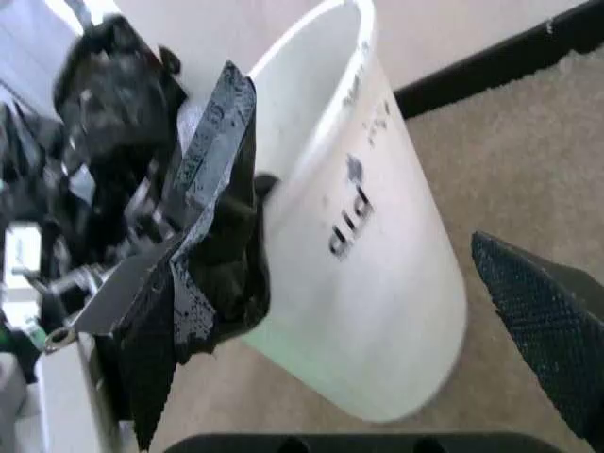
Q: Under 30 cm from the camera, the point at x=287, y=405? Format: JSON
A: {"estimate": false}
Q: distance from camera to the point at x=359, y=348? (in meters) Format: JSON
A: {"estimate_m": 0.25}
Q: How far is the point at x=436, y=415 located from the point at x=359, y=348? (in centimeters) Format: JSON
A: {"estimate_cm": 14}
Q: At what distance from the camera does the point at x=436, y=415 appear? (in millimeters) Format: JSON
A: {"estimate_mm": 319}
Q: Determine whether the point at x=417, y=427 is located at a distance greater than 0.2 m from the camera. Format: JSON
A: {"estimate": true}
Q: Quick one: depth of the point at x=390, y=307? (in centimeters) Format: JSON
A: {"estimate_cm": 24}
